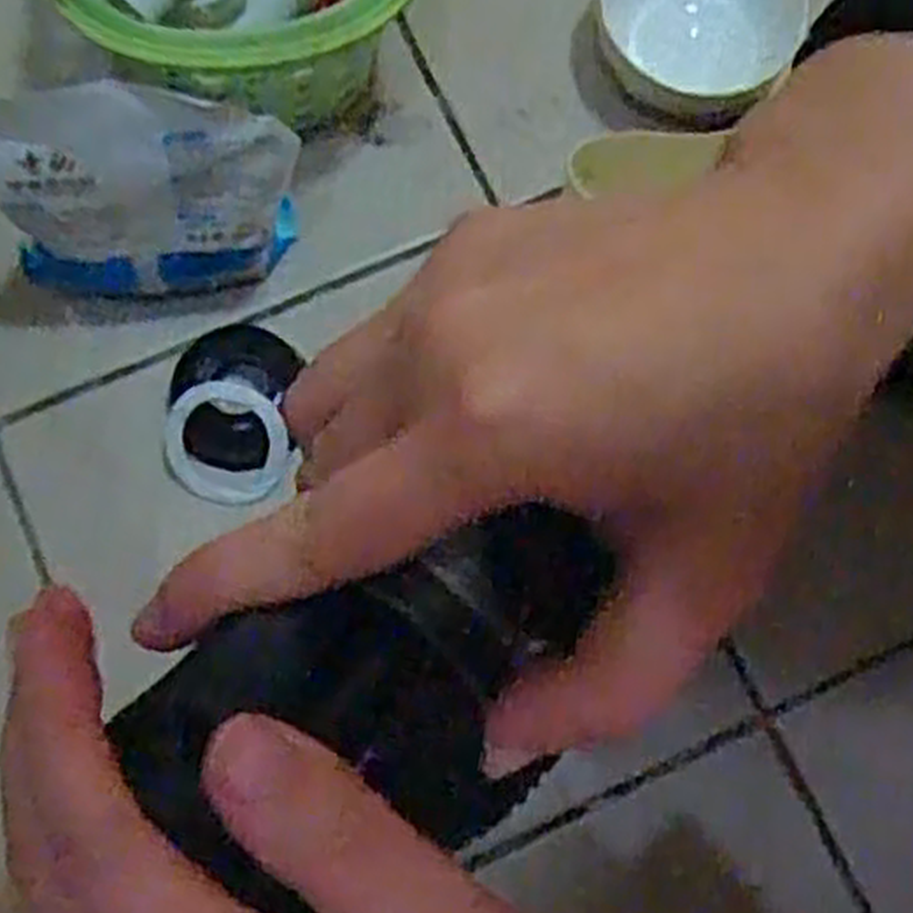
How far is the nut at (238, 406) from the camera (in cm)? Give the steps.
Opposite edges: (163, 450), (296, 451)
Actual size ≈ 6.9 cm
Size in pixels = √((296 − 163)² + (451 − 450)²) = 133 px
Focal length ≈ 1160 px
Depth = focal length × actual size ÷ size in pixels = 1160 × 6.9 ÷ 133 = 60.2 cm
